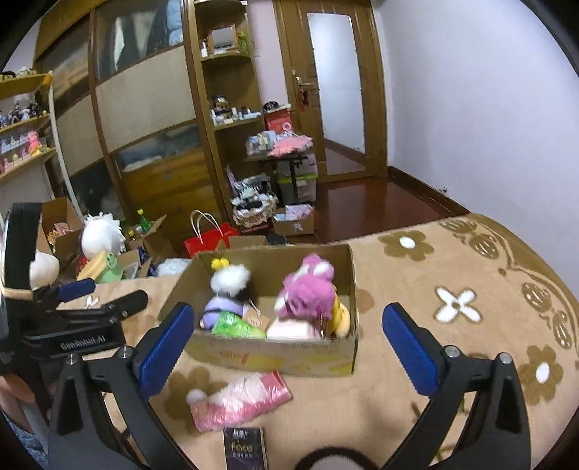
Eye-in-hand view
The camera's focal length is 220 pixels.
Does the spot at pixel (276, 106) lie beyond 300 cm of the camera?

no

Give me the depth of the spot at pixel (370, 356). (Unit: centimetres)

Around 26.0 cm.

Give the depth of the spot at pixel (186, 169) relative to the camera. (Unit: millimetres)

It's roughly 1248 mm from the lens.

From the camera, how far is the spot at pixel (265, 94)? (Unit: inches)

Its depth is about 58.5 in.

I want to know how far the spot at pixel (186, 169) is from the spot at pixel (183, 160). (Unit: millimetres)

They're about 60 mm apart.

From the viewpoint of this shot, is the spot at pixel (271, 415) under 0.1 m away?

no

